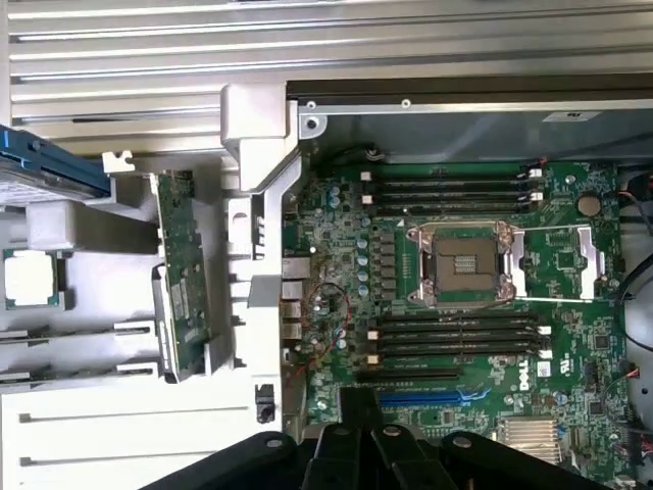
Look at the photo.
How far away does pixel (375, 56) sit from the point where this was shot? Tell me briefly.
Looks like 381 mm.

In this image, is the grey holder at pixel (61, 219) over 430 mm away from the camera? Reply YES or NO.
NO

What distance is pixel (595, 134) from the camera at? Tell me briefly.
285 mm.

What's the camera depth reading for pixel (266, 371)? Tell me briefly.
It's 206 mm away.

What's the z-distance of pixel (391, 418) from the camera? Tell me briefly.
Looks like 354 mm.

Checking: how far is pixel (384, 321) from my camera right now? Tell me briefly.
Close to 356 mm.

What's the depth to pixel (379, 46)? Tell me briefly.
It's roughly 381 mm from the lens.

